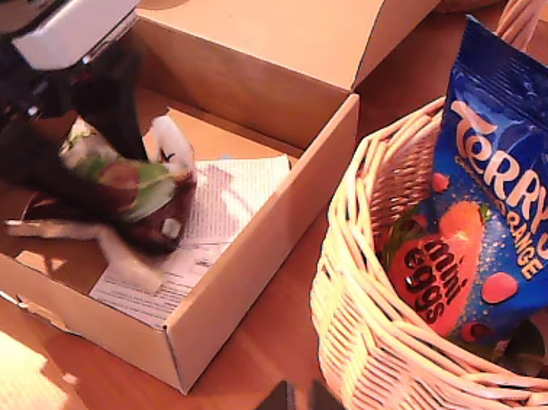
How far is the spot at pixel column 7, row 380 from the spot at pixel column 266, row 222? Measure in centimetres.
~17.1 cm
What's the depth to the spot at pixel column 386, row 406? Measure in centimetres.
27.5 cm or so.
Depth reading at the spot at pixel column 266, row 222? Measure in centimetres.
Approximately 35.2 cm.
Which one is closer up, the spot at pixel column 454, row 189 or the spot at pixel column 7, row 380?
The spot at pixel column 454, row 189.
